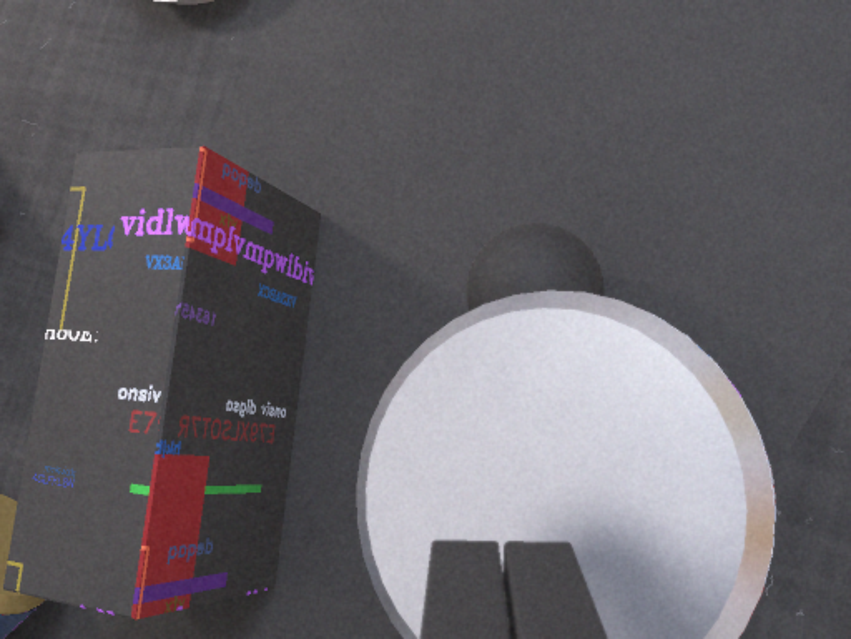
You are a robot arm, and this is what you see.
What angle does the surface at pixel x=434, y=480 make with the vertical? 90°.
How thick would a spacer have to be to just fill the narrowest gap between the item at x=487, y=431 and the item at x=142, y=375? 79 millimeters.
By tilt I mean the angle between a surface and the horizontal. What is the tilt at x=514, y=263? 10°.
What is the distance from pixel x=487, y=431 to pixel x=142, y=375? 123 millimeters.
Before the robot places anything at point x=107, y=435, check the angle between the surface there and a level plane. 0°.
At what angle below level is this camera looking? 65°.
